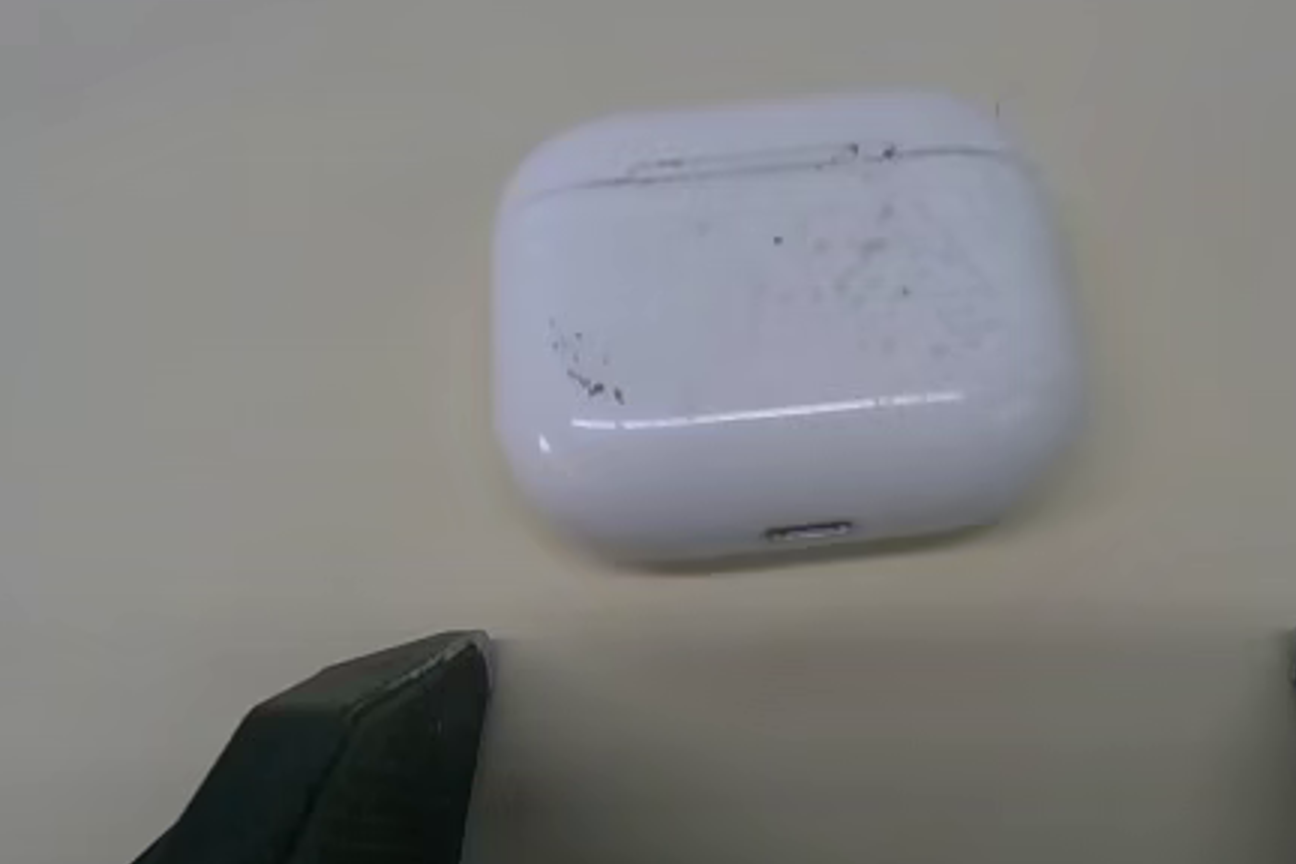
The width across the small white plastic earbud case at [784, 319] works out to 5 cm.
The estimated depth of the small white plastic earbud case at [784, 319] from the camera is 9 cm.
